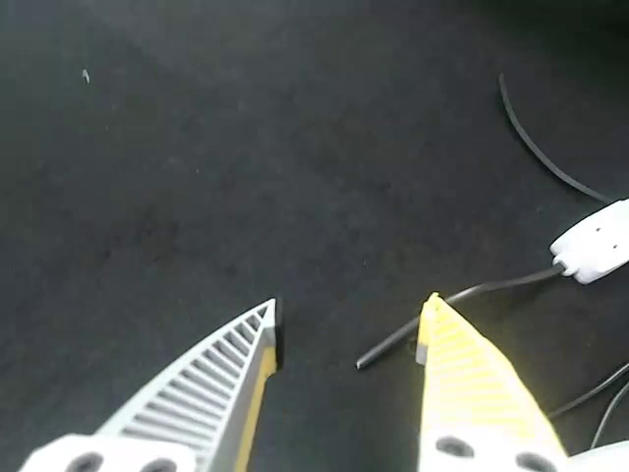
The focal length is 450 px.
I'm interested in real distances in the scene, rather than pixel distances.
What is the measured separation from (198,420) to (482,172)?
238 mm

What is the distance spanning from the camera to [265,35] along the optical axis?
316 mm

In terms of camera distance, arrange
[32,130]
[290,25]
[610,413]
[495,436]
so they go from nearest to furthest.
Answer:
[495,436] → [610,413] → [32,130] → [290,25]

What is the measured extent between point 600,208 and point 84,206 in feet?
0.962

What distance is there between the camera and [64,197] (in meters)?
0.238

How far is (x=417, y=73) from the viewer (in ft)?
1.020

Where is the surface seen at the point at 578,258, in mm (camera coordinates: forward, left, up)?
(234, -143, -14)

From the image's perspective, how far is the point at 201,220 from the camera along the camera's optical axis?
0.784 feet

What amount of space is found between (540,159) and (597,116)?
67 millimetres

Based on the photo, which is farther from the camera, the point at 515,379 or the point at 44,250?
the point at 44,250

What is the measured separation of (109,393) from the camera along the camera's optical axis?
193mm

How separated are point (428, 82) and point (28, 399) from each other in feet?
0.953

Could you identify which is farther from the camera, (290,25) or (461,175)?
(290,25)

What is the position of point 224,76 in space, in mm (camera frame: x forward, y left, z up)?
(293, 52, 101)

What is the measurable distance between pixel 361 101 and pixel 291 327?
158 millimetres

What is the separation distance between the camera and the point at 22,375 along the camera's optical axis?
193 millimetres

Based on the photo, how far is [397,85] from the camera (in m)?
0.303

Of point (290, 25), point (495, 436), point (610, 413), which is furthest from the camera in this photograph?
point (290, 25)

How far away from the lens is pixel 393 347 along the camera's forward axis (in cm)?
21.3

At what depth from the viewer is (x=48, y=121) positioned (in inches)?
10.29

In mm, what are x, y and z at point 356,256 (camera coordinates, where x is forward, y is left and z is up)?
(236, -28, -14)

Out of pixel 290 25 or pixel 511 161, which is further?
pixel 290 25

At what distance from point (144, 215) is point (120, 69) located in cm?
11.2
